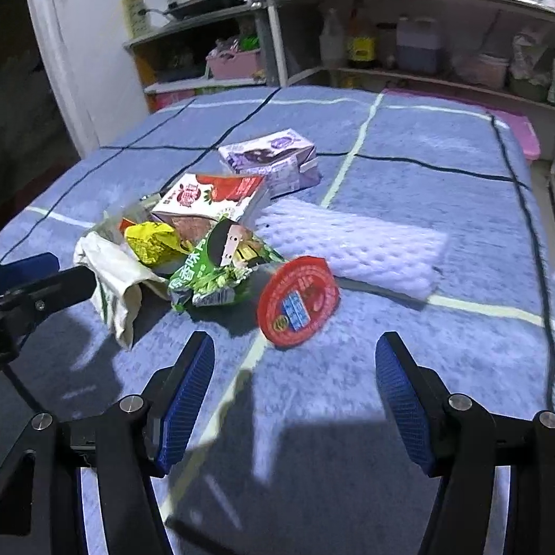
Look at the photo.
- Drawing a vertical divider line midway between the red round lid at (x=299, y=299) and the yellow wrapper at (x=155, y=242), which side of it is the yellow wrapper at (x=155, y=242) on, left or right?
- Left.
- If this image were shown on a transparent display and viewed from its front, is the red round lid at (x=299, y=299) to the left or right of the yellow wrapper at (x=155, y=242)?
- Right.
